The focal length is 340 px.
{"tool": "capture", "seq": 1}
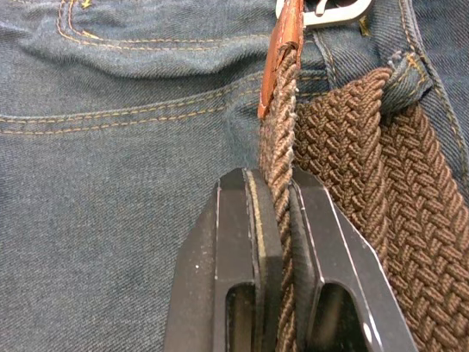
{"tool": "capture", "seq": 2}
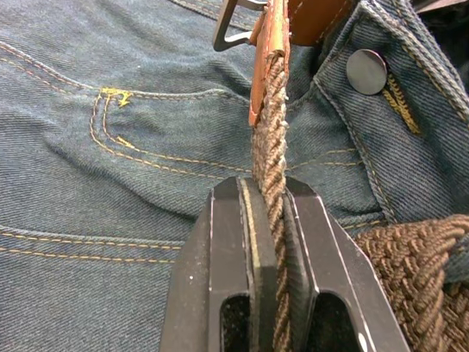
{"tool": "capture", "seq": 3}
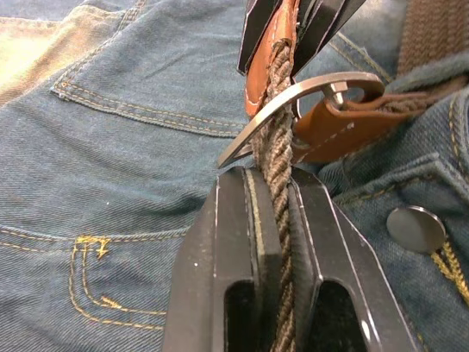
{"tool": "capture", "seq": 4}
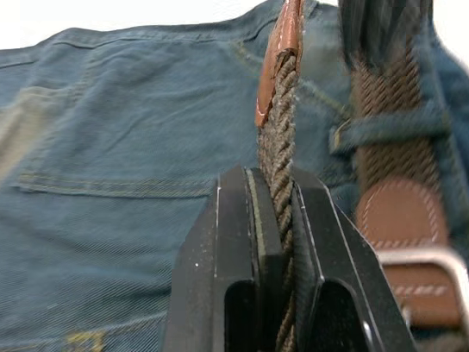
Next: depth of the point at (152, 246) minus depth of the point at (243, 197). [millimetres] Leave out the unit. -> 103
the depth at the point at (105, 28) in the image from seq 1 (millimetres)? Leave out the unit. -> 156
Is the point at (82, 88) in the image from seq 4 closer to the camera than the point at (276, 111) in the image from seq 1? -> no
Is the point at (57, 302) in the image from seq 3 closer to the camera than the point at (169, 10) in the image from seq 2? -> yes
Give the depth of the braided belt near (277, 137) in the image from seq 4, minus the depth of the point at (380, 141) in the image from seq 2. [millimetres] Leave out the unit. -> -31
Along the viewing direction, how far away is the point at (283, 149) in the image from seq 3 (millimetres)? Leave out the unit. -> 75
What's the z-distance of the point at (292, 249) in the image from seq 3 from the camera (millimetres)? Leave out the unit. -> 65
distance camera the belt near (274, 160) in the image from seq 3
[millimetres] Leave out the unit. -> 74
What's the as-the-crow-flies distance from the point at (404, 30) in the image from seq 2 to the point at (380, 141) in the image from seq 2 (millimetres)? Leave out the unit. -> 33
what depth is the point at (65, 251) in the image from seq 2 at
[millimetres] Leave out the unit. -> 119
